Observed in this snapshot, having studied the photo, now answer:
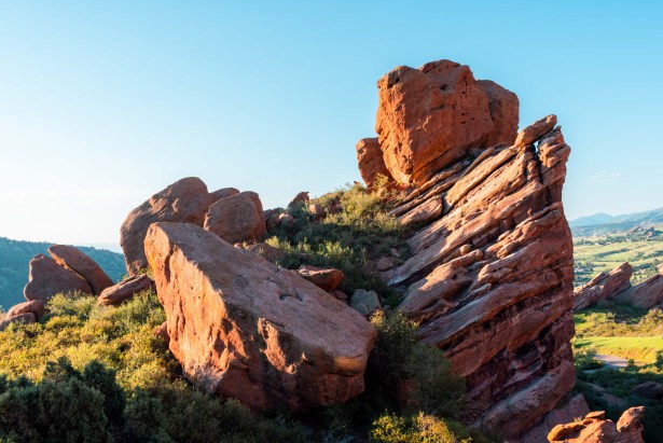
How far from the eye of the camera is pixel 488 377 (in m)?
21.3

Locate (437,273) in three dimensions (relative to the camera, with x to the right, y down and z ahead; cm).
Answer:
(471, 230, 2278)

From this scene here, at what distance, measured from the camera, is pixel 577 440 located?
48.9ft

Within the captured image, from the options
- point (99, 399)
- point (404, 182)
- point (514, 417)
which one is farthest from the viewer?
point (404, 182)

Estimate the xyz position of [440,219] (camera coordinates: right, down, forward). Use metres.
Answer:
(5.97, -0.12, 27.96)

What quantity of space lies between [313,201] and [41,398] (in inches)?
1080

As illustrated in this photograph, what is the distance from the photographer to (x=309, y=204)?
119 feet

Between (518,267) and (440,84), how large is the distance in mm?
13863

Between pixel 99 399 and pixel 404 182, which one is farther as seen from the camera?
pixel 404 182

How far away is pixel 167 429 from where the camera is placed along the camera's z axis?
12950 millimetres

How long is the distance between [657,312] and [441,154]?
4865 centimetres

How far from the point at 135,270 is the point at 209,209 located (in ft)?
18.1

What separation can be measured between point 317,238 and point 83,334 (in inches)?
511

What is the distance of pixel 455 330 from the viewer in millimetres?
20329

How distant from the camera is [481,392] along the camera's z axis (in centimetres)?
2087

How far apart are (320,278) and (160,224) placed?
21.7 feet

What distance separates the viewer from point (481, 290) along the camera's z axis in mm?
21281

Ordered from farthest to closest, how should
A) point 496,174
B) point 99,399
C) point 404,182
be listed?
point 404,182, point 496,174, point 99,399

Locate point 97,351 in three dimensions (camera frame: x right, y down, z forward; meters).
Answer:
(-8.60, 4.80, 19.46)

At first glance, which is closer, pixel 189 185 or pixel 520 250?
pixel 520 250

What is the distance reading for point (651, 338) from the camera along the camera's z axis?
53403mm

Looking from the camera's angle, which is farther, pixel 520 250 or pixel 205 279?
pixel 520 250

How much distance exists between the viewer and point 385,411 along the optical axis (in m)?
17.0
